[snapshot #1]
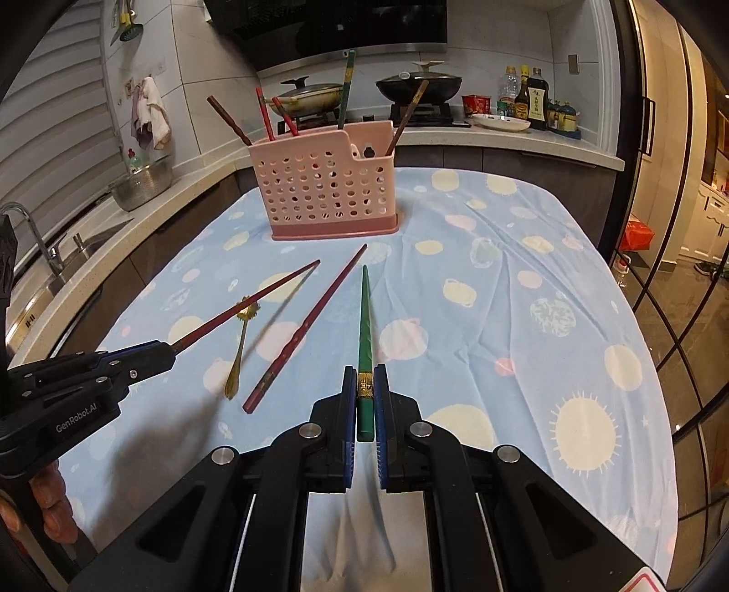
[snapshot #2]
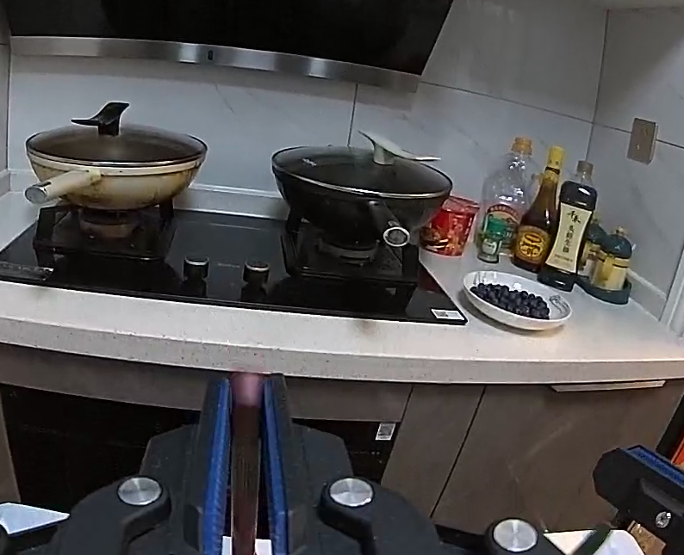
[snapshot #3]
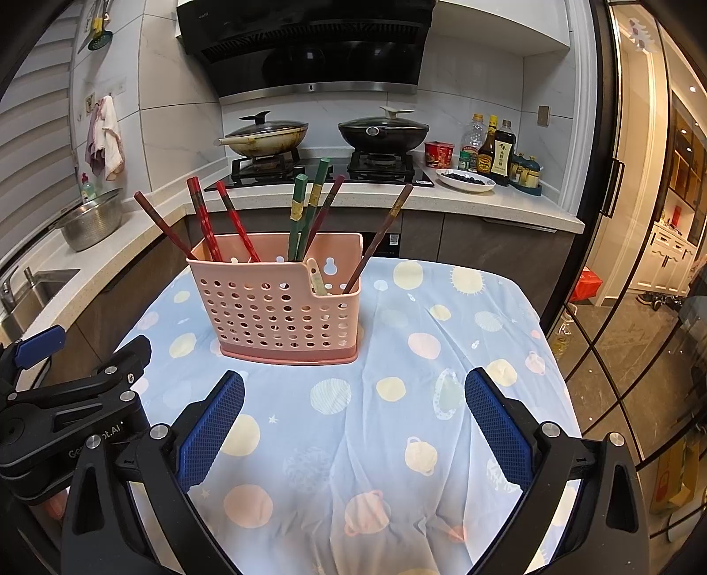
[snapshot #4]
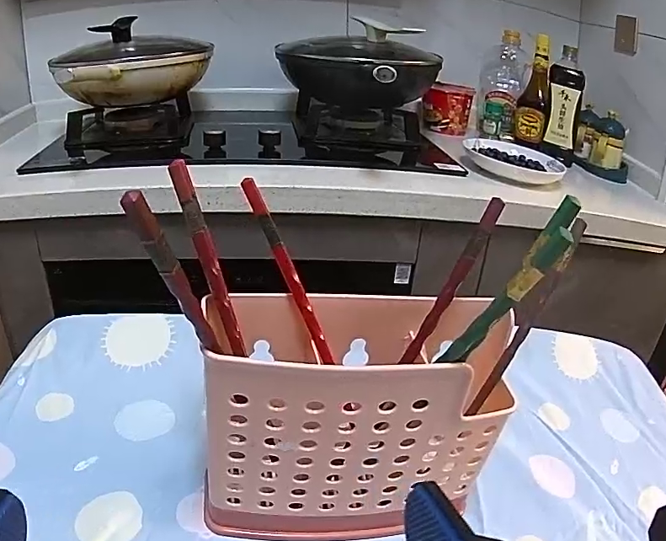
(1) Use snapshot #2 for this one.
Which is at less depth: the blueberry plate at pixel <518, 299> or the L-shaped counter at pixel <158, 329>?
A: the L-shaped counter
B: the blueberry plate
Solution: A
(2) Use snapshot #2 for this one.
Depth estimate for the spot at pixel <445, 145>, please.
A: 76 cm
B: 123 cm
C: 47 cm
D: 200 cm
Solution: B
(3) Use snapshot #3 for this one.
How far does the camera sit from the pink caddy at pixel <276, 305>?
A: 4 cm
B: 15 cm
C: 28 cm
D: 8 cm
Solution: C
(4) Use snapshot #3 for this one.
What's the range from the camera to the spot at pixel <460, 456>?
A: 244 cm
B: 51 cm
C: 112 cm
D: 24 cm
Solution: D
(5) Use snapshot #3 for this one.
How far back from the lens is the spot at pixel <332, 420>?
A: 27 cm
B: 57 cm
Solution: A
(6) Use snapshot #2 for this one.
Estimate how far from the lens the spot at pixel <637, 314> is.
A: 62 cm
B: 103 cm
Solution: B
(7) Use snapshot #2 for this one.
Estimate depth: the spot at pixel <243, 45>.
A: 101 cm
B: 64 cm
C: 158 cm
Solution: A
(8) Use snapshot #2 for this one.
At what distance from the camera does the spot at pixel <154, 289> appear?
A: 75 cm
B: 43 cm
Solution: A
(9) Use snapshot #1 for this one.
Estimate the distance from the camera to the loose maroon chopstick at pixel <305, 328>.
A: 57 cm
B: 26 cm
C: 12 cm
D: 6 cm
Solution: B
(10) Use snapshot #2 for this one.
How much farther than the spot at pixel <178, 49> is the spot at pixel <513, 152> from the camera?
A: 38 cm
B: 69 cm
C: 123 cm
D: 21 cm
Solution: D
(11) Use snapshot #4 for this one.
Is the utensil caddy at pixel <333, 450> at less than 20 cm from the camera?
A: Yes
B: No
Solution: B
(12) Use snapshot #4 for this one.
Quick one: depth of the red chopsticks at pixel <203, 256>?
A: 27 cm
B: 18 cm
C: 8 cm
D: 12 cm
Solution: A
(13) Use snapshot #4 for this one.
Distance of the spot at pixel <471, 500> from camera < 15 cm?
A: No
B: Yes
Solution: A
